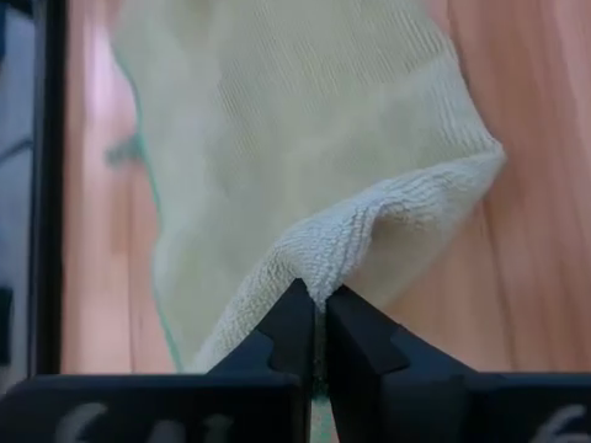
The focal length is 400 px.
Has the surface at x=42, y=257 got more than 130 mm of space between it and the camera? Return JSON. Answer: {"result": true}
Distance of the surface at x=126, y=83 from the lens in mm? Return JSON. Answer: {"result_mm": 300}
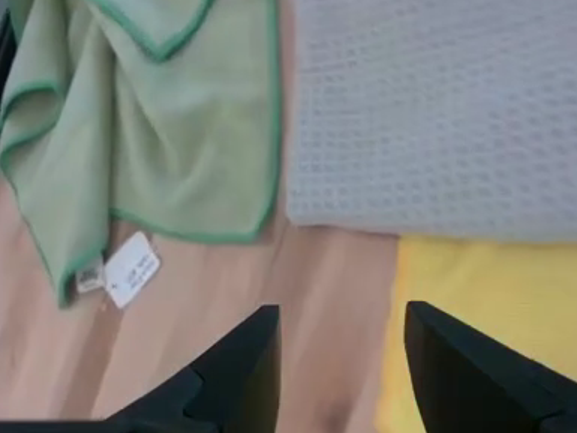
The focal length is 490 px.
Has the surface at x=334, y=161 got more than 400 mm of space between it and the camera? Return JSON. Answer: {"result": false}
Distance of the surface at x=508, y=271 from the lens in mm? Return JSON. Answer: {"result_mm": 222}
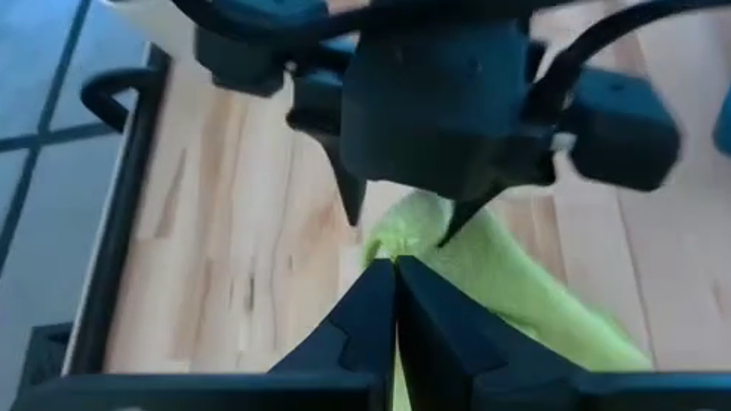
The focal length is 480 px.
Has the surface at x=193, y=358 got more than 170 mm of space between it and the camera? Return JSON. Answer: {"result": true}
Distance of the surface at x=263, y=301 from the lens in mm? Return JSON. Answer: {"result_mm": 412}
